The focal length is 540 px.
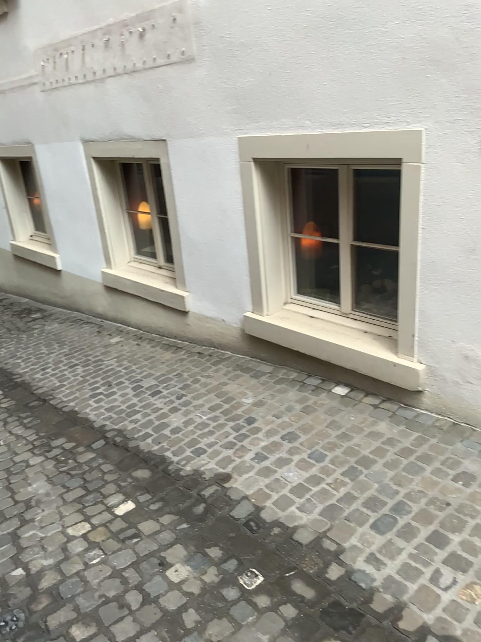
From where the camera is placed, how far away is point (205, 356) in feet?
13.5

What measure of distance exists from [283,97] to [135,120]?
1.62 meters

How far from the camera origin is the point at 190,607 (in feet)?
6.23

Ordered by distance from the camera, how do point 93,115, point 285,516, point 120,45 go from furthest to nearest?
point 93,115 > point 120,45 > point 285,516

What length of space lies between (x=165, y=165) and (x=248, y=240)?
1.07 metres

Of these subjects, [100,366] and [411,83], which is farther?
[100,366]

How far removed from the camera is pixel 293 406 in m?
3.14

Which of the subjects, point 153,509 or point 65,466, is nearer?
point 153,509

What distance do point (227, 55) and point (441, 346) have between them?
2097 millimetres

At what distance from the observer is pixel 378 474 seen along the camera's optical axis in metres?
2.46

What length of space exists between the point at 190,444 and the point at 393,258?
173 cm

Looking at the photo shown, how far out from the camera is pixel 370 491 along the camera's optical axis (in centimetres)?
236

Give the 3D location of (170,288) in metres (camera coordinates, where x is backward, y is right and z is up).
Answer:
(-4.56, -0.59, 0.22)

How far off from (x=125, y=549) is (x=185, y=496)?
39 cm

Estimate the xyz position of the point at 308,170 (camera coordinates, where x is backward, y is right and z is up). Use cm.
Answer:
(-362, 47, 97)

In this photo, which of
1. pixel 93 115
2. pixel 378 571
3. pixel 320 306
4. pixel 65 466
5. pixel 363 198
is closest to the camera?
pixel 378 571

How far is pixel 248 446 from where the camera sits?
9.25 feet

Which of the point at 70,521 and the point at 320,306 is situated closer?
the point at 70,521

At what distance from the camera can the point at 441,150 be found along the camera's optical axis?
2.39 meters

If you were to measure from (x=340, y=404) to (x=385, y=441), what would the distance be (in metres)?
0.44

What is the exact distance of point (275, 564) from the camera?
81.1 inches

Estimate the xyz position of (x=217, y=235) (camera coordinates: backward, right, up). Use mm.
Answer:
(-3863, -155, 564)

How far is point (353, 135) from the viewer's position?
2.70m
